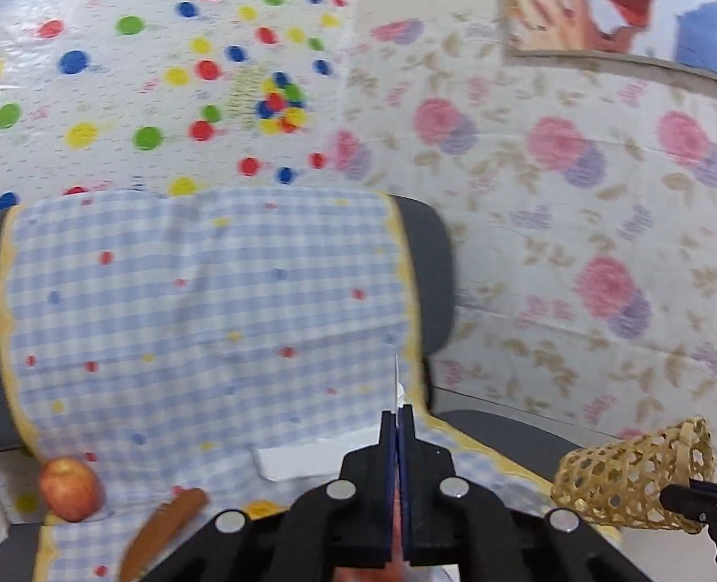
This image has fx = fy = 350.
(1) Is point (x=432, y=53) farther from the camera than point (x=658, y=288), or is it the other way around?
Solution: Point (x=432, y=53).
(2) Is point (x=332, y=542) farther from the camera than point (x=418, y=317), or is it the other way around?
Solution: Point (x=418, y=317).
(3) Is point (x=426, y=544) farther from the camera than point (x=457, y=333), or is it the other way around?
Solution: Point (x=457, y=333).
